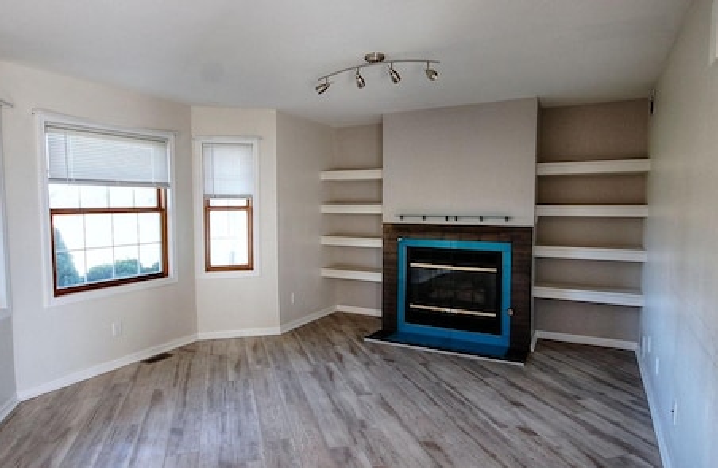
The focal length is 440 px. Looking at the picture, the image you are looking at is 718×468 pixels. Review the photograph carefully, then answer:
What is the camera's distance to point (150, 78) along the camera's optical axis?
3639mm

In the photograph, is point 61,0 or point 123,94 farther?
point 123,94

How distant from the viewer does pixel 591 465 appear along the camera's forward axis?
2.65 metres

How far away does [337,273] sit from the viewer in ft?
18.8

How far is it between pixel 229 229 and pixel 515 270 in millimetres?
3119

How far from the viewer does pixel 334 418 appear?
10.5 feet

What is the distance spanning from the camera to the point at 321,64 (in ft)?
10.9

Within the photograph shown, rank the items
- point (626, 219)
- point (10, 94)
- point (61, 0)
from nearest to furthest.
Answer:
point (61, 0) → point (10, 94) → point (626, 219)

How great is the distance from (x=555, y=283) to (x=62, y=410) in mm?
4737

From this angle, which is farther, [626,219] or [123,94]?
[626,219]

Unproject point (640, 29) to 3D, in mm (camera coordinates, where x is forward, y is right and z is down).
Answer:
(2752, 1719, -1253)

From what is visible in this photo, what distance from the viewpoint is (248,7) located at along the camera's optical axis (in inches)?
92.6

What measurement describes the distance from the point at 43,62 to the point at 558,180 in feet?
16.2

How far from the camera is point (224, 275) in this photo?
4.92m

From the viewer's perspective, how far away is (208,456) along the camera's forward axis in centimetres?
270

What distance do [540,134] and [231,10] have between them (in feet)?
12.2

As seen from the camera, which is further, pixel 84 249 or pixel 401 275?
pixel 401 275

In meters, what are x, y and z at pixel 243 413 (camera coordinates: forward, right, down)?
(3.26, -0.86, 1.33)

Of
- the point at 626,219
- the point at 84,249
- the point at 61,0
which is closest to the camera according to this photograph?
the point at 61,0

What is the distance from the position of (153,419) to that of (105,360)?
120 centimetres

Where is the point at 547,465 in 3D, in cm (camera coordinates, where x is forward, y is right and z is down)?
(265, 110, 136)

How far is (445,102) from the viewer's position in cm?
460

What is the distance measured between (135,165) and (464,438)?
366 centimetres
